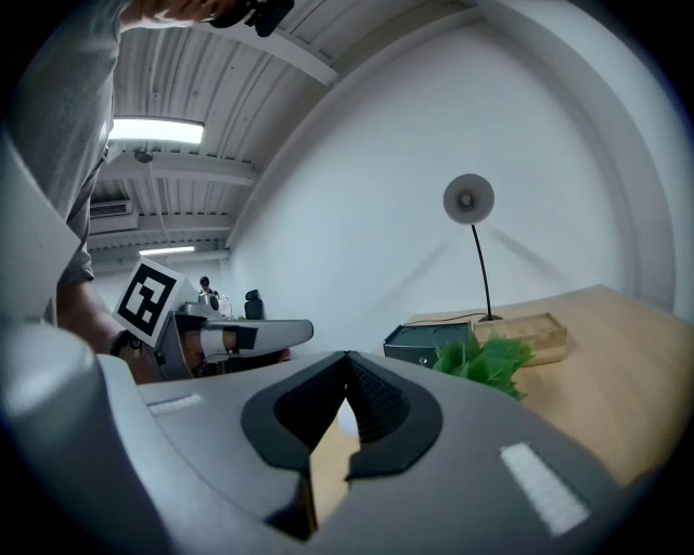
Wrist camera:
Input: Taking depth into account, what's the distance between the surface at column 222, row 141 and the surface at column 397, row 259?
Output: roughly 2320 mm
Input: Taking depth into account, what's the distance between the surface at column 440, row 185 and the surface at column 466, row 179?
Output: roughly 471 mm
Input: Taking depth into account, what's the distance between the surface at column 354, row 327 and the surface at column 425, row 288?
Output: roughly 612 mm
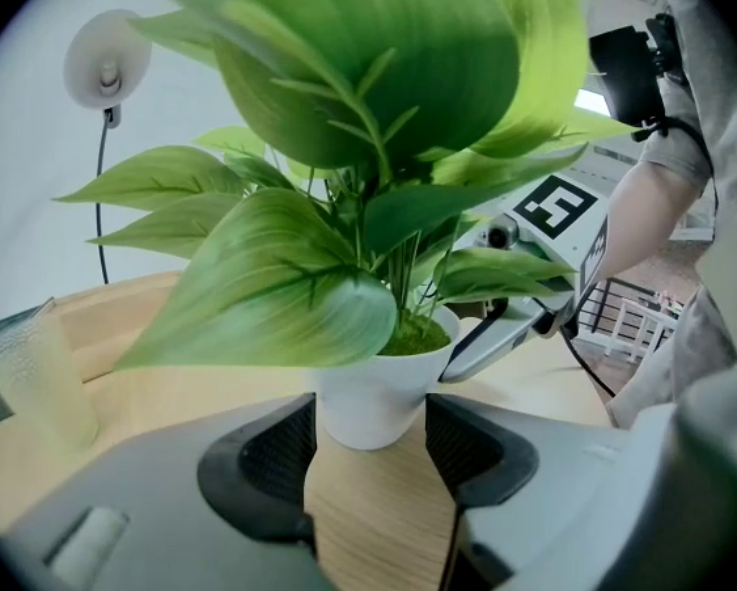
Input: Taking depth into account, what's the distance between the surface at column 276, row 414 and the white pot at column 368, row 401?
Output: roughly 47 mm
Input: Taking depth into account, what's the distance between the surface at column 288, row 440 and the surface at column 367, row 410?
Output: roughly 46 mm
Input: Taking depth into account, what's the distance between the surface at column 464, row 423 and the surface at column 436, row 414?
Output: roughly 21 mm
